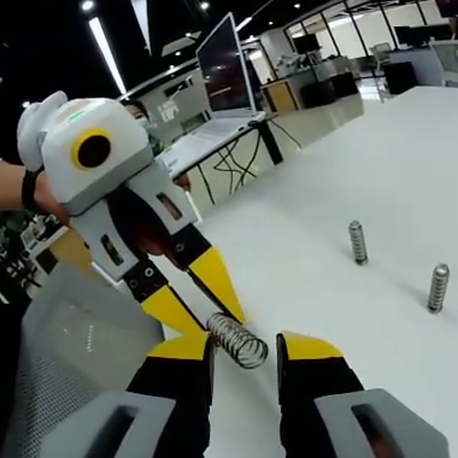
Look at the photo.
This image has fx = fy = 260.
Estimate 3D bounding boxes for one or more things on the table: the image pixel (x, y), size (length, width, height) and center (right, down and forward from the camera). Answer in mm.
metal bolt: [440, 277], [15, 8, 59], [181, 57, 163] mm
metal bolt: [357, 236], [17, 6, 57], [144, 20, 258] mm

